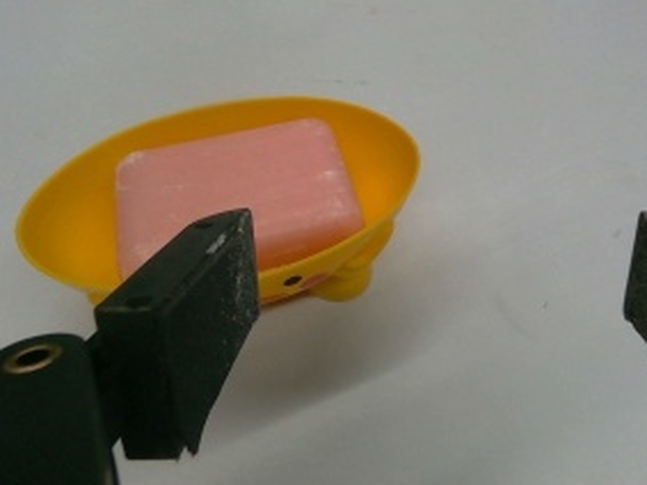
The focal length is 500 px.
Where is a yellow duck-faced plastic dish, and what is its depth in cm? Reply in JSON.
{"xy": [65, 227], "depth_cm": 16.1}
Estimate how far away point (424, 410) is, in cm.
18.0
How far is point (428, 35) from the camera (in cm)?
30.5
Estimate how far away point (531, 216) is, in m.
0.23
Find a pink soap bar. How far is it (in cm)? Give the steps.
Location: (270, 170)
Endpoints: (118, 226), (349, 181)
Span in the image = sqrt((349 - 118)^2 + (226 - 181)^2) = 235 px
True span: about 7.3 cm
Depth = focal length * true span / span in the image = 500 * 7.3 / 235 = 15.5 cm
